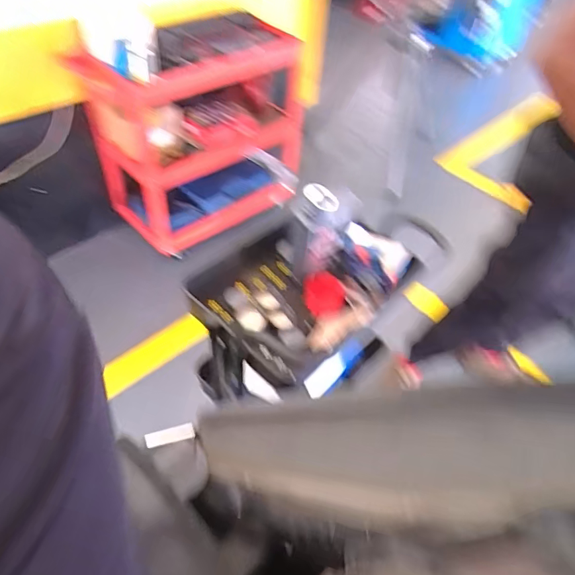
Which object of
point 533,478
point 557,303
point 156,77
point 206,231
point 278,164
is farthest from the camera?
point 278,164

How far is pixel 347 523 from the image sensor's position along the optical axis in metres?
0.357

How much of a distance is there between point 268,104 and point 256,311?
4.450 ft

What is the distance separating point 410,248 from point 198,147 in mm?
1088

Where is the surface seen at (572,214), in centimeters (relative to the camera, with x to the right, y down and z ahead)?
(57.9, -15.0, 90.1)

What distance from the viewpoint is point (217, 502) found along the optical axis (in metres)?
0.362

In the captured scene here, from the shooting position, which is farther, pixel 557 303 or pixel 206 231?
pixel 206 231

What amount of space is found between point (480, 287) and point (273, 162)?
122.2 centimetres

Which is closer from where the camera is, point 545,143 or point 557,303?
point 545,143

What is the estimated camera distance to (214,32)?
162.6 centimetres

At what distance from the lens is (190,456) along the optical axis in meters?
0.382

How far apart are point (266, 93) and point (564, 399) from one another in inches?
69.30

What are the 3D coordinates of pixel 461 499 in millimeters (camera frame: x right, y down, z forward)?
(143, 175, 363)

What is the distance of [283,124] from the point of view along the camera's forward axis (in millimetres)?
1953

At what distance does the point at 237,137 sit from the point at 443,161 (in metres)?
1.369

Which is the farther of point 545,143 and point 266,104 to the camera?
point 266,104

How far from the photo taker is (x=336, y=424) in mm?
393

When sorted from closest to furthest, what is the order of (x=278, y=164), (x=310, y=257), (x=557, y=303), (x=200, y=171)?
(x=310, y=257)
(x=557, y=303)
(x=200, y=171)
(x=278, y=164)

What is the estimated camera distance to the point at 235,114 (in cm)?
171.6

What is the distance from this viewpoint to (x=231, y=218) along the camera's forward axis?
6.338 ft

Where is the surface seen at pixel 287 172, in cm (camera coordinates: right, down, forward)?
(0.0, -53.7, 206.5)

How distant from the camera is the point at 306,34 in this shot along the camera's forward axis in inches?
97.17

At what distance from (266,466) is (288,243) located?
24.62 inches
